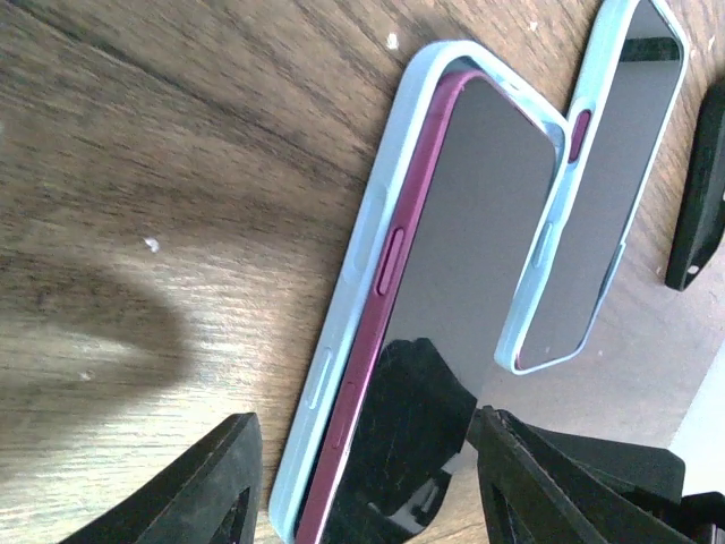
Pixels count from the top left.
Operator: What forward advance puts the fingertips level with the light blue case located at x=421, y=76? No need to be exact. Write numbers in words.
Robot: Forty-three millimetres
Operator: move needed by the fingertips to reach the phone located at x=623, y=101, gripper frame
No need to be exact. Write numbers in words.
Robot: Right by ninety-nine millimetres, up by sixty-one millimetres and forward by one hundred twelve millimetres
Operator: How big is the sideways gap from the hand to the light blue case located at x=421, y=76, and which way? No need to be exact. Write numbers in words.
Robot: Right by twelve millimetres
